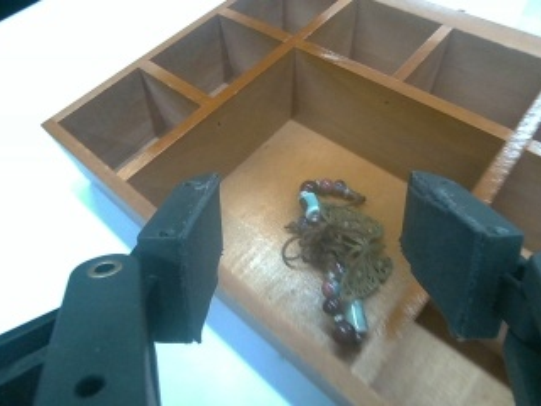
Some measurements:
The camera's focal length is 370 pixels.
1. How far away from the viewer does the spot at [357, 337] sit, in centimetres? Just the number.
16.2
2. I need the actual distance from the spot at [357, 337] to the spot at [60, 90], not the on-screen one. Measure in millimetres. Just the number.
283
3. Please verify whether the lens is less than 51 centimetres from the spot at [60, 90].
Yes.
